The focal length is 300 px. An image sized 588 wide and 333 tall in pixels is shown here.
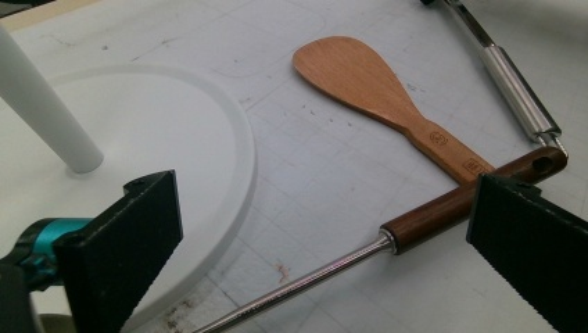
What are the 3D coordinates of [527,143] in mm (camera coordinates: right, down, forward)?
(172, -17, 220)

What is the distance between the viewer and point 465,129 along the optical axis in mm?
227

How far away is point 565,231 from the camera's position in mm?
63

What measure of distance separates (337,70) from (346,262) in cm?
17.0

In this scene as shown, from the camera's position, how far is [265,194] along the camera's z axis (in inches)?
7.40

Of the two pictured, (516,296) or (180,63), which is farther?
(180,63)

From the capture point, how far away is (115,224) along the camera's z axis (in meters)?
0.064

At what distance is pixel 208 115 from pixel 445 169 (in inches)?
6.56

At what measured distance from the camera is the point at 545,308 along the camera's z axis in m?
0.069

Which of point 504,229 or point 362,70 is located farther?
point 362,70

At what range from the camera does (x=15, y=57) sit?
5.09 inches

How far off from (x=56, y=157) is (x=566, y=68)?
0.423 metres

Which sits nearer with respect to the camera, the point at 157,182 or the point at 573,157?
the point at 157,182

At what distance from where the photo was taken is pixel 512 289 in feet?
0.514

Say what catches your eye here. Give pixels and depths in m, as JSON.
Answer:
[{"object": "brown-handled utensil", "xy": [458, 201], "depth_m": 0.162}]

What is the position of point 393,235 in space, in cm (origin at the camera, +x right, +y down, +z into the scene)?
(4.9, 3.4, 14.9)

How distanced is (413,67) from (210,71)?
18.3cm

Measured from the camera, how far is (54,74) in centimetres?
23.8
